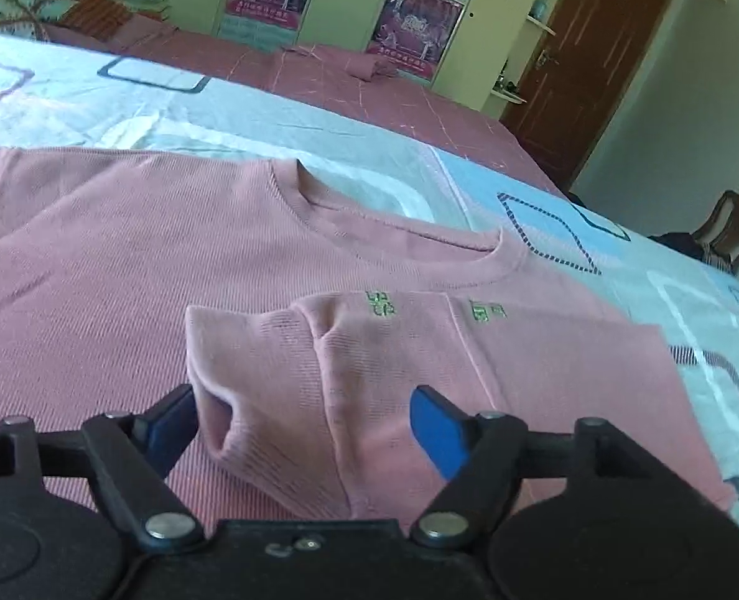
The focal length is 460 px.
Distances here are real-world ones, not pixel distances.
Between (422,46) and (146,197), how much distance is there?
2315mm

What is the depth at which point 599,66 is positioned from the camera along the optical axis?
2.699 m

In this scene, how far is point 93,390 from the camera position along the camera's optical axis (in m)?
0.142

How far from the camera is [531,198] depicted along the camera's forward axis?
503 millimetres

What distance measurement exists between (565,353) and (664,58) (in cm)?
354.2

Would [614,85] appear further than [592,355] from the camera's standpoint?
Yes

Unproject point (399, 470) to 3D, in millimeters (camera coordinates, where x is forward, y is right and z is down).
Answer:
(169, 13, 65)

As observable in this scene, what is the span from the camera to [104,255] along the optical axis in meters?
0.188

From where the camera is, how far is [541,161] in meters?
3.174

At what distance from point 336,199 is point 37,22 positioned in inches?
44.08

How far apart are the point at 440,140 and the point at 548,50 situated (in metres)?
2.011

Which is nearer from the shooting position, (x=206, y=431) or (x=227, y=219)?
(x=206, y=431)

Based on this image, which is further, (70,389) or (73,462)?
(70,389)

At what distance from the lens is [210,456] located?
0.467 ft

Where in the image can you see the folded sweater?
(71,297)

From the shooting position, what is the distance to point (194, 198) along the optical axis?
0.814ft

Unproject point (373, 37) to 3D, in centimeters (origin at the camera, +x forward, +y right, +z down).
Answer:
(207.8, 5.5, -132.0)

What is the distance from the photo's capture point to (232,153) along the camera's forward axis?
12.29 inches
